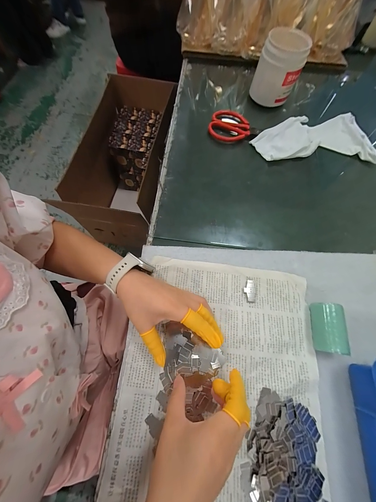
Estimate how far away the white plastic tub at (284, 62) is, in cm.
40.7
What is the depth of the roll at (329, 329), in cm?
26.6
